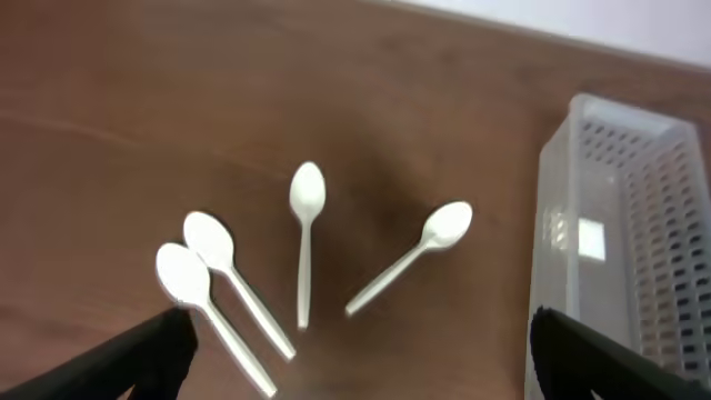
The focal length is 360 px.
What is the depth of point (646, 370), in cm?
6.1
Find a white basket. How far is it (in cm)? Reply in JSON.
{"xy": [620, 273], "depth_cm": 38.2}
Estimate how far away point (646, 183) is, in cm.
39.3
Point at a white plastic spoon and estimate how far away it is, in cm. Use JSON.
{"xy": [307, 193], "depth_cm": 38.4}
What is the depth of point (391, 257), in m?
0.371
